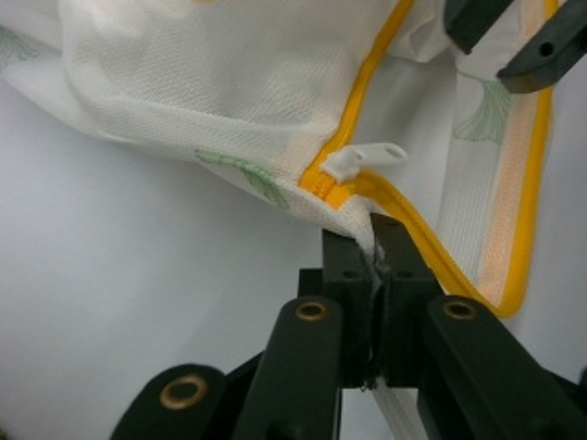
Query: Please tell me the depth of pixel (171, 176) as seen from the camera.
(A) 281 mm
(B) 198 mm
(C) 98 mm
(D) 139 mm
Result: B
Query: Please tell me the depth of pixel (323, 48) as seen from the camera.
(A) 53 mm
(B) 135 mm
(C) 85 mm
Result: B
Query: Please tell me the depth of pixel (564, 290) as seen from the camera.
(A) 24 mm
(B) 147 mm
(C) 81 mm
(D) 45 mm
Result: B
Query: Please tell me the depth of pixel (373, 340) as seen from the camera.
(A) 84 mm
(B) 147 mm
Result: A
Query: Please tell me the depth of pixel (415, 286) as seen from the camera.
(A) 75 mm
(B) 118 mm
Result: A
